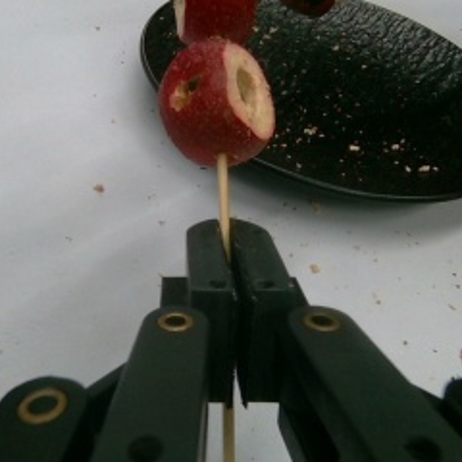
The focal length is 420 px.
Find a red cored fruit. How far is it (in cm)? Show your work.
Pixel: (216, 106)
Opposite edges: (195, 43), (235, 163)
Size in the image = sqrt((235 - 195)**2 + (163 - 43)**2) = 126 px
Physical size ~ 2.8 cm
Distance = focal length * physical size / size in the image = 420 * 2.8 / 126 = 9.3 cm
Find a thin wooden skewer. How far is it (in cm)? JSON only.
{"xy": [222, 156], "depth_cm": 9.7}
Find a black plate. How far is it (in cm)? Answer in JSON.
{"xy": [401, 129], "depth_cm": 22.2}
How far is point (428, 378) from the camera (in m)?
0.143
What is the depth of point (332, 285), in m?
0.165
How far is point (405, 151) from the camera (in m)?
0.207
